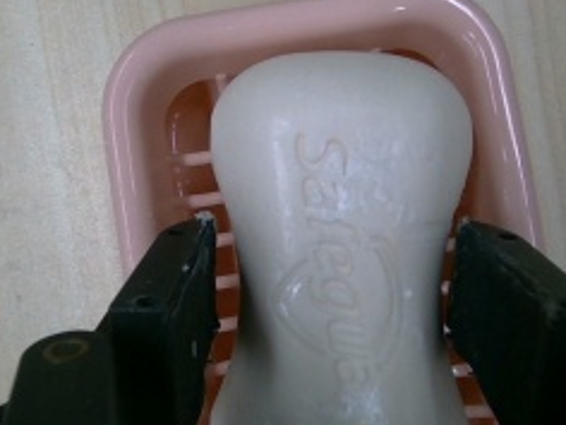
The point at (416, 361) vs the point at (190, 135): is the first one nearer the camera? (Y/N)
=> Y
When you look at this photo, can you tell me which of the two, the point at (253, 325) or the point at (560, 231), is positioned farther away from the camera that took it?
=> the point at (560, 231)
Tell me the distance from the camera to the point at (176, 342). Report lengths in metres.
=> 0.070 m
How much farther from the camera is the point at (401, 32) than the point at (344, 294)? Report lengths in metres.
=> 0.029 m
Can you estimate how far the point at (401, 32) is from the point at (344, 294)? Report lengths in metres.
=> 0.059 m
